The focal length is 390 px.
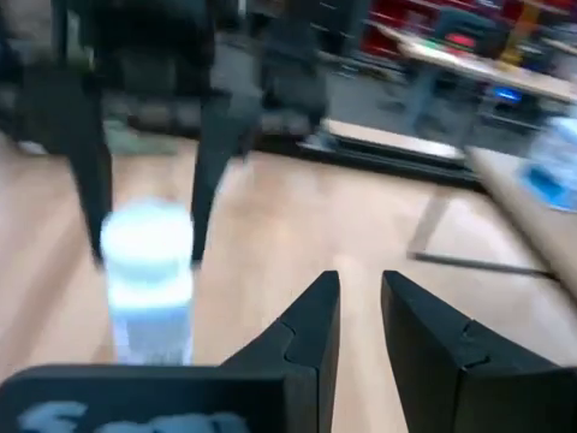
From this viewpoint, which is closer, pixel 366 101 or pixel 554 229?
pixel 554 229

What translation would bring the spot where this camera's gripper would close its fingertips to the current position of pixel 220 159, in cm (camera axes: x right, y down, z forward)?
(-5.3, -4.7, 8.9)

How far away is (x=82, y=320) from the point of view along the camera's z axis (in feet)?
0.98

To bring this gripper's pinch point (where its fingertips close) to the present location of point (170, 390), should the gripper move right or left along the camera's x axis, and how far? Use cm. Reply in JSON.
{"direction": "left", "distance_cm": 3.1}

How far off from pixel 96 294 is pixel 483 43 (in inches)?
112.99

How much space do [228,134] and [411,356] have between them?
0.15 meters

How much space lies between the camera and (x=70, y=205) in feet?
1.31

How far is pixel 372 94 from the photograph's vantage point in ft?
12.23

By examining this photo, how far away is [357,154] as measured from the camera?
60.6cm

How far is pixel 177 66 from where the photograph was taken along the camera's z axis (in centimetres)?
19.6

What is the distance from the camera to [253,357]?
0.06m

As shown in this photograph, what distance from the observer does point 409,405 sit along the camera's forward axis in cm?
8.0

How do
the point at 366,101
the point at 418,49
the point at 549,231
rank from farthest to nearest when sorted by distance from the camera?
the point at 366,101, the point at 418,49, the point at 549,231

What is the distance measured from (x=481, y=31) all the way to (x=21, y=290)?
9.714 feet

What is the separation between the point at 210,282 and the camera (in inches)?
14.06

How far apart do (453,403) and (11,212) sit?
42.3 cm

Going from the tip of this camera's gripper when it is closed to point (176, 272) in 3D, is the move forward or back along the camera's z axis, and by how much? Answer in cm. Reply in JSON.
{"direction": "forward", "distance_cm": 7.4}

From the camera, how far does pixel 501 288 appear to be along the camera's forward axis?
43.7cm

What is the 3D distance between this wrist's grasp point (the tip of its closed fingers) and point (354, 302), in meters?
0.28

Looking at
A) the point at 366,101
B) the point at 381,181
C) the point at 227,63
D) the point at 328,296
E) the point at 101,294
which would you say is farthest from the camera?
the point at 366,101

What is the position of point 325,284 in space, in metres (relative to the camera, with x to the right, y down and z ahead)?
(0.009, 0.016, 0.094)

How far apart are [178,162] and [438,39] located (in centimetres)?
268.5

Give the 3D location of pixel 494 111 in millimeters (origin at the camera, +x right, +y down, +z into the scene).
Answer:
(1957, -999, 3527)

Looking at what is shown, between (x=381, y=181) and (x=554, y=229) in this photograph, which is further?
(x=381, y=181)

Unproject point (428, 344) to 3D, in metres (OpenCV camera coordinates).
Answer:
(0.025, 0.023, 0.068)

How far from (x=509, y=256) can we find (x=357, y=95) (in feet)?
11.00

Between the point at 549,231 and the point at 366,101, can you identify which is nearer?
the point at 549,231
